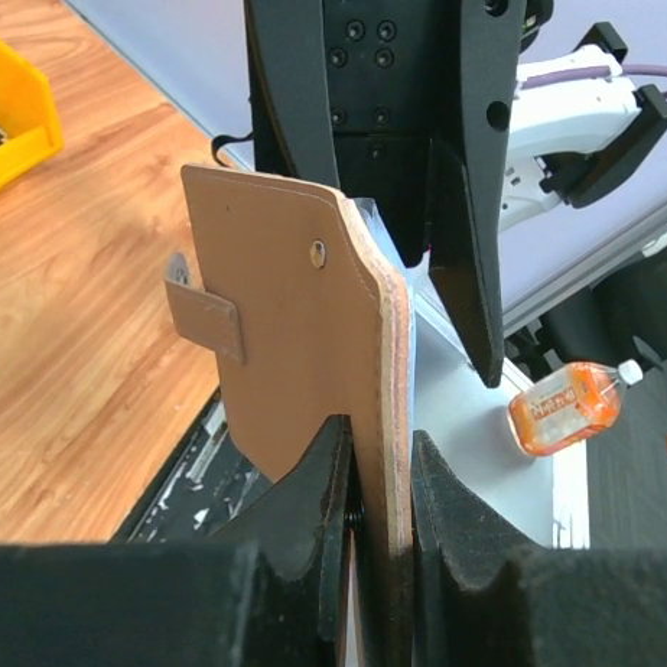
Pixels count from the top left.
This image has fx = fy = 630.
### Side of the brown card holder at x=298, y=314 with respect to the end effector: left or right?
left

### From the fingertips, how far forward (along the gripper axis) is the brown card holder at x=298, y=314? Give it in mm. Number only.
26

